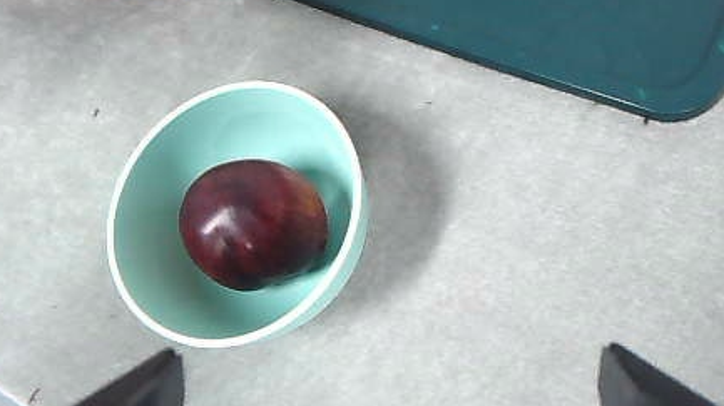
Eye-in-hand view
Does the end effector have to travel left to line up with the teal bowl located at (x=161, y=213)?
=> yes
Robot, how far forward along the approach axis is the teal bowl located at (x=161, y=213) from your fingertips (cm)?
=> 23.2 centimeters
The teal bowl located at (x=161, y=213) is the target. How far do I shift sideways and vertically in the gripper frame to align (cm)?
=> left: 11.2 centimeters, down: 7.0 centimeters
